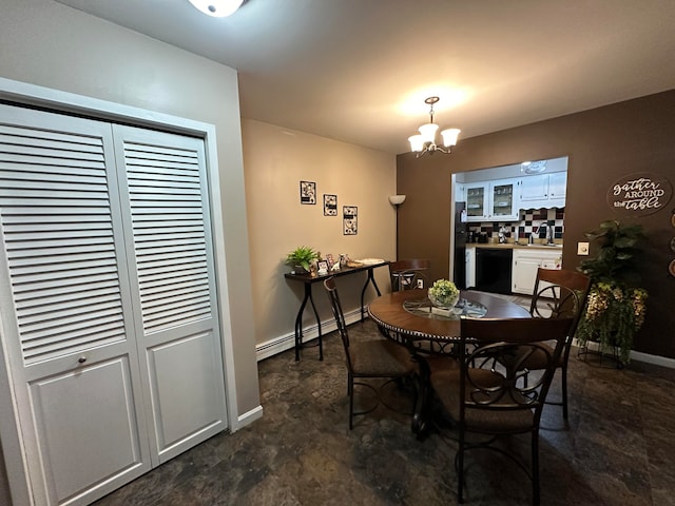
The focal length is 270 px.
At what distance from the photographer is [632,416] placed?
1.88m

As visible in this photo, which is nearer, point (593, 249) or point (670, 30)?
point (670, 30)

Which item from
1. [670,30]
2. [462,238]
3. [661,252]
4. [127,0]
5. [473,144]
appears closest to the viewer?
[127,0]

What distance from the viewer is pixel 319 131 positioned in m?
3.10

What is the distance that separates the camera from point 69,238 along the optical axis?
129cm

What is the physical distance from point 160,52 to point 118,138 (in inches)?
21.7

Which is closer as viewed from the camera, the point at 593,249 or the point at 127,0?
the point at 127,0

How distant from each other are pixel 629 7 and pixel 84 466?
357 centimetres

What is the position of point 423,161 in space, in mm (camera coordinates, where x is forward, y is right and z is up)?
(3955, 1254, 1331)

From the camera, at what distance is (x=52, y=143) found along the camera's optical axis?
4.06 feet

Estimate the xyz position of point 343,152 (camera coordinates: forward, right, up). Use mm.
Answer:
(3529, 76, 1312)

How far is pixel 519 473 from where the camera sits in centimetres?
147

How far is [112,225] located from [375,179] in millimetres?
3260

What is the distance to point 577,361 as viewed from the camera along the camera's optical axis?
2664mm

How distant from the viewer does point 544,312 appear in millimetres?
3902

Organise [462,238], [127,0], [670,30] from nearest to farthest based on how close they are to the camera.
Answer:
[127,0] < [670,30] < [462,238]

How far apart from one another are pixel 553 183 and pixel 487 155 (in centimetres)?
195

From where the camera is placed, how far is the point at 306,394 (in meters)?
2.25

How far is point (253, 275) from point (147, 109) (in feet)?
5.46

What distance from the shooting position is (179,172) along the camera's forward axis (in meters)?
1.61

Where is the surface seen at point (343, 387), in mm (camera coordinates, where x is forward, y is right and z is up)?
(2338, 50, -1160)

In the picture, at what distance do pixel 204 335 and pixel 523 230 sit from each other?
545cm

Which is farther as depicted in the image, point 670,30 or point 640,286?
point 640,286
